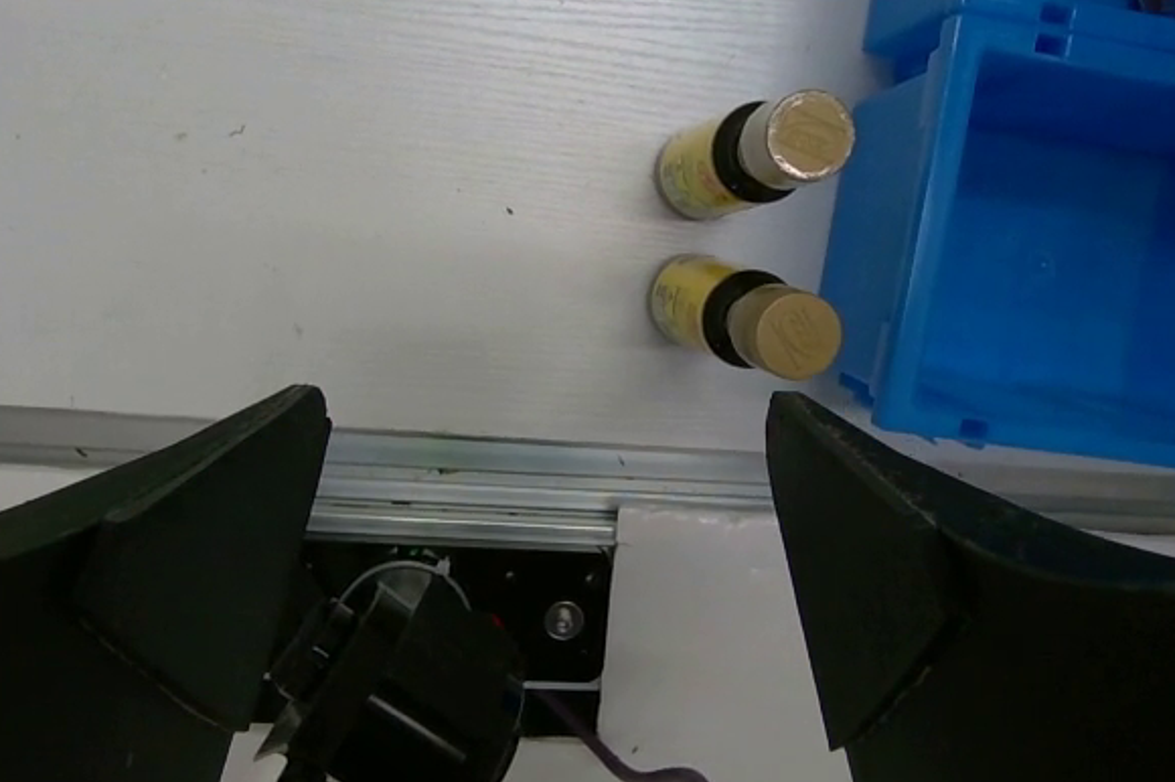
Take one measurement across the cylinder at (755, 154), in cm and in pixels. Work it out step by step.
Physical size: about 3.5 cm
Edge pixels: (742, 105), (768, 201)
Apparent size = sqrt((768 - 742)^2 + (201 - 105)^2) = 99 px
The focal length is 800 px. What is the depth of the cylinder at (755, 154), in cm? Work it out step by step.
Distance = focal length * physical size / apparent size = 800 * 3.5 / 99 = 28.3 cm
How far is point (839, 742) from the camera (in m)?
0.108
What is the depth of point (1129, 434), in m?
0.304
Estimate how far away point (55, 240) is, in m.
0.370
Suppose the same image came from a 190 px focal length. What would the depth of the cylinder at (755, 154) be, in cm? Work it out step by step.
Distance = focal length * physical size / apparent size = 190 * 3.5 / 99 = 6.7 cm
